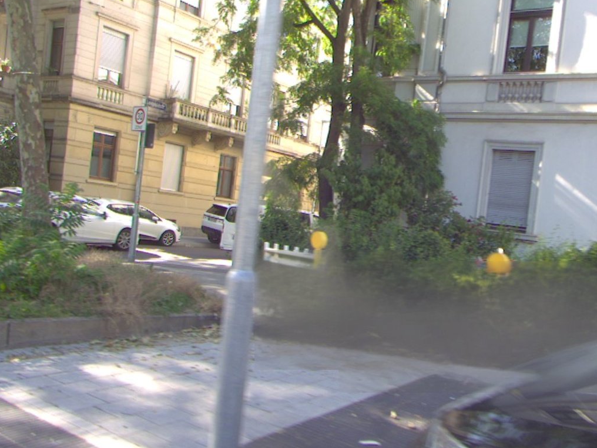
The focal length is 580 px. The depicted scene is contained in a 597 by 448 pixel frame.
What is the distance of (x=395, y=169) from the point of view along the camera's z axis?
12166 mm

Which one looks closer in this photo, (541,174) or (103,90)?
(541,174)

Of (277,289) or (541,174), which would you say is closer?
(277,289)

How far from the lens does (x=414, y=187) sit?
41.3 ft

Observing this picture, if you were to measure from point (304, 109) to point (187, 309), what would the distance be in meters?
6.46

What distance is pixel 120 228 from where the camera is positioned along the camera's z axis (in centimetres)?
1862

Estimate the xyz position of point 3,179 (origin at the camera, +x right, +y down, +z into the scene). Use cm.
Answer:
(-1051, -154, 2322)

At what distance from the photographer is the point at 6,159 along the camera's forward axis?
904 inches

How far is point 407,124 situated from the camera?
11.9 metres

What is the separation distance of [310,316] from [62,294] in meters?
2.69

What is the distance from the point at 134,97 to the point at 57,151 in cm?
378

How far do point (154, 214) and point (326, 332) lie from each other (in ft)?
56.5

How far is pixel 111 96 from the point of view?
84.0ft

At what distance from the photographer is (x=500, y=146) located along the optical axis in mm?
12923

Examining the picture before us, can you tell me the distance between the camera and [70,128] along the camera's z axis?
966 inches

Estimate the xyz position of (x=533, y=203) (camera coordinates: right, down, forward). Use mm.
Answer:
(5240, -466, 12323)

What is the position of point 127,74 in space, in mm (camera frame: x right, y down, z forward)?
(-6943, -5971, 25991)

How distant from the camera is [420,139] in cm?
1153

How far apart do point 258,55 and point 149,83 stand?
24.7 m

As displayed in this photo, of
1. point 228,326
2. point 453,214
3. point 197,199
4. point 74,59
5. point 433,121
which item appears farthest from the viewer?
point 197,199

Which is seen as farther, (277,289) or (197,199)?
(197,199)

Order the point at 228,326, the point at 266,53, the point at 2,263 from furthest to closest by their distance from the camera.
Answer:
the point at 228,326
the point at 2,263
the point at 266,53

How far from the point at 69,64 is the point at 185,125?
4751 mm
